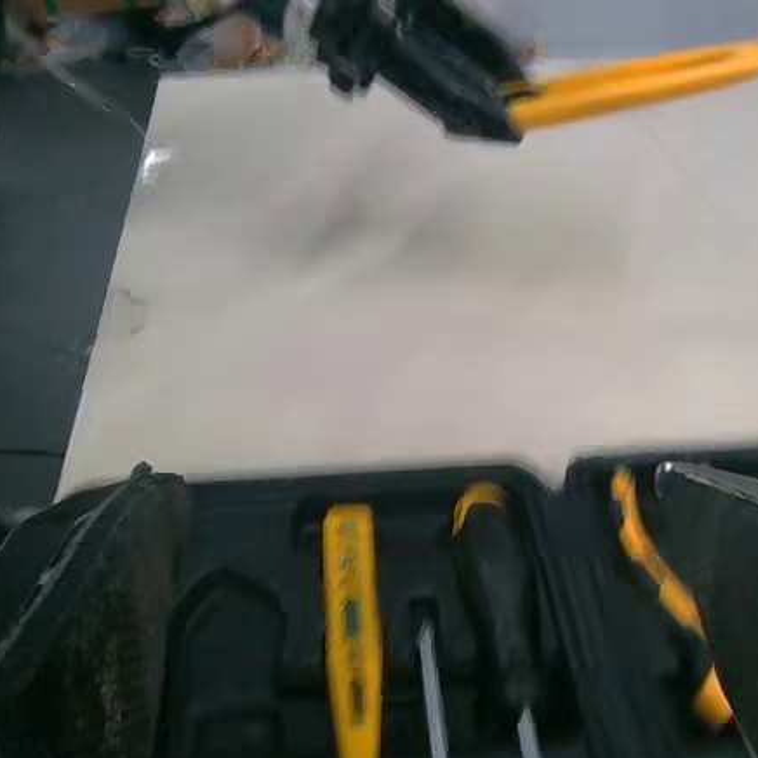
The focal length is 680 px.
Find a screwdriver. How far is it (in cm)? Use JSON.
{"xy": [348, 525], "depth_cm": 24.7}
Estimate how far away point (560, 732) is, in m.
0.206
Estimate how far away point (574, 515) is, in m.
0.254
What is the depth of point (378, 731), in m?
0.204
